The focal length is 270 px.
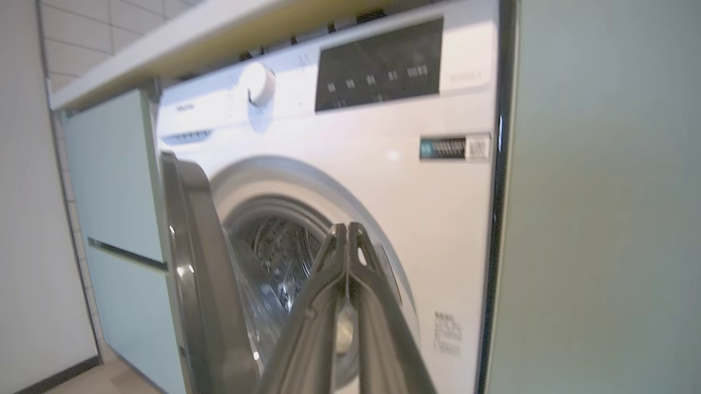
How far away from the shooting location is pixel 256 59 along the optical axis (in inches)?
15.42

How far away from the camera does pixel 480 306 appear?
0.879ft

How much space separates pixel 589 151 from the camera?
0.208 metres

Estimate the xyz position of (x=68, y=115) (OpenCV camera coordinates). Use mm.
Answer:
(-887, -262, 809)

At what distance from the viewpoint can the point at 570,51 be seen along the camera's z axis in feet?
0.664

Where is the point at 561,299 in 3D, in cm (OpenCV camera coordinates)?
(19.3, 9.2, 23.3)

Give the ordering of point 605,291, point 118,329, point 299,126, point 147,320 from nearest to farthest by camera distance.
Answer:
point 605,291
point 299,126
point 147,320
point 118,329

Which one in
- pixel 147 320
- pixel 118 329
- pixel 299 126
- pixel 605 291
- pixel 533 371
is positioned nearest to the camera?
pixel 605 291

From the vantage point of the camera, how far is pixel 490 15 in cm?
23.1

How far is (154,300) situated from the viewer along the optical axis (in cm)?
64.3

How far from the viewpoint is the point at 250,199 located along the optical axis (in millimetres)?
426

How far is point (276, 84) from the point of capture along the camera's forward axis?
370 mm

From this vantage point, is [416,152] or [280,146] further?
[280,146]

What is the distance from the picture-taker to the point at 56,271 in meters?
0.870

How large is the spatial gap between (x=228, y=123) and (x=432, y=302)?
38.8 cm

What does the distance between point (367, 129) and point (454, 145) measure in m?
0.097

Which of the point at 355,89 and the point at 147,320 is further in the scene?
the point at 147,320

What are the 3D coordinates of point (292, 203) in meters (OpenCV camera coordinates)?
(-0.079, 0.010, 0.384)

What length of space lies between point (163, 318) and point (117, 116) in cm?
49.1

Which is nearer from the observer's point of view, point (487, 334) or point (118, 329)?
point (487, 334)

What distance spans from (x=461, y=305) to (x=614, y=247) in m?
0.141

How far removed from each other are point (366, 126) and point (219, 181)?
282 mm

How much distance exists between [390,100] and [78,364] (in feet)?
4.678
